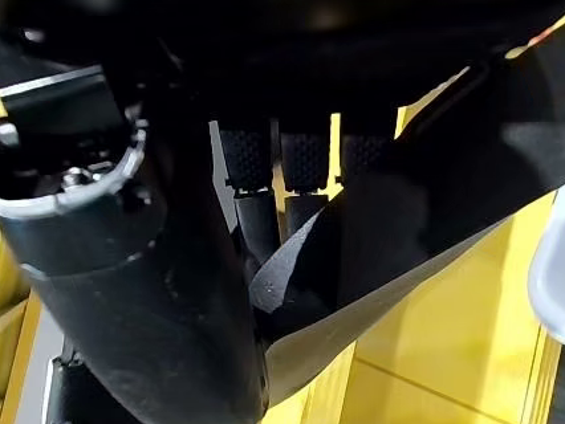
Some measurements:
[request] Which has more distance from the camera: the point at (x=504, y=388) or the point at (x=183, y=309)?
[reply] The point at (x=504, y=388)
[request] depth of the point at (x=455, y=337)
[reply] 0.732 m
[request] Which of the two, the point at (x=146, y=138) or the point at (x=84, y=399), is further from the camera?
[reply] The point at (x=84, y=399)
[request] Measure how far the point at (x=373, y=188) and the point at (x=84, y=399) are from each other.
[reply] 0.328 m
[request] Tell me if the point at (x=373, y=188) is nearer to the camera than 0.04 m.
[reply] No
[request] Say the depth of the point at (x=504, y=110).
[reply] 0.086 m
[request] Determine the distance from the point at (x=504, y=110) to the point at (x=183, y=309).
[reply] 0.075 m
